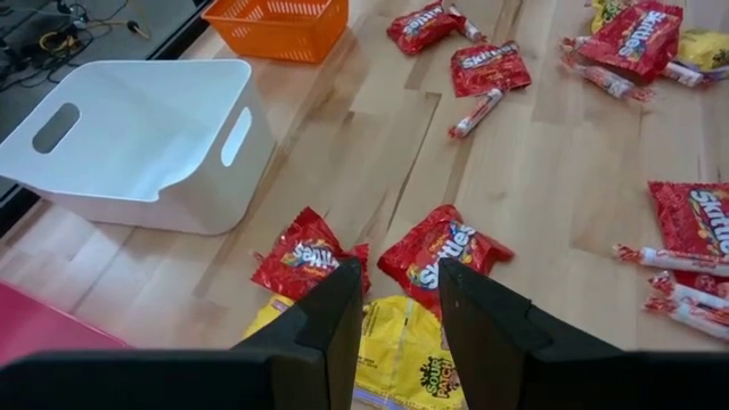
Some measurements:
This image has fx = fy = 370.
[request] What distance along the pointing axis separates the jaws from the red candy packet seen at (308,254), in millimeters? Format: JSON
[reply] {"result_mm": 152}
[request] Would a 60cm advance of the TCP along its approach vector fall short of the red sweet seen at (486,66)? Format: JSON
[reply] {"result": false}
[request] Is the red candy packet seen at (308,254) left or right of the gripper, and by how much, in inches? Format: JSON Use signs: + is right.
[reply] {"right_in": -2.2}
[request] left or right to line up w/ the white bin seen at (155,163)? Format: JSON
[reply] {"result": "left"}
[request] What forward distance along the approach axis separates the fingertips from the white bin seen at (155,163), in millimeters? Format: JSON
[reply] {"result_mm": 268}
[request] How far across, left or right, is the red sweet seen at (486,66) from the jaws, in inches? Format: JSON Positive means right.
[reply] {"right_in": 4.3}
